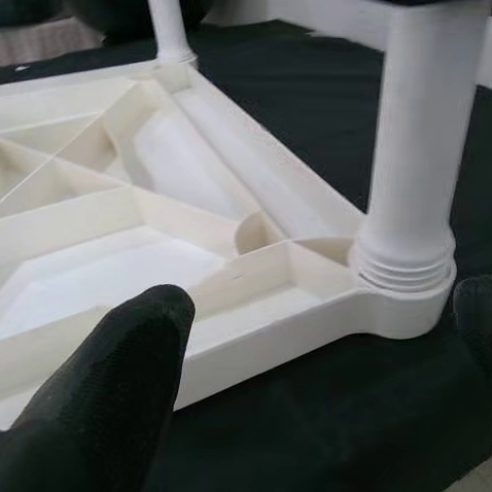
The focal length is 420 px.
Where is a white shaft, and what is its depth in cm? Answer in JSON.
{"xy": [403, 246], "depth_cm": 19.2}
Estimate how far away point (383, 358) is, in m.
0.214
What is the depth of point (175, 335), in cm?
8.8
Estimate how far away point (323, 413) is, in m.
0.192
